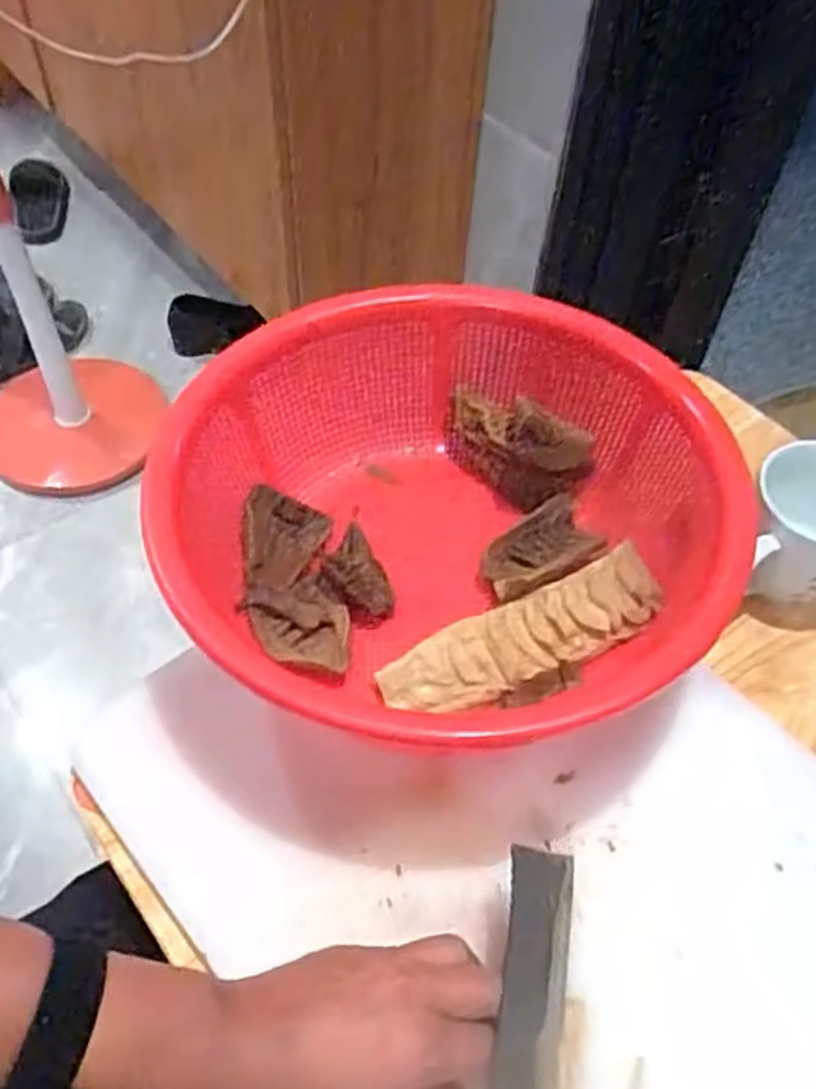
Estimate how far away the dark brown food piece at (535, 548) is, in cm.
54.8
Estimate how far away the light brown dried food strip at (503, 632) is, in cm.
51.1
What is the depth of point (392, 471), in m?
0.456
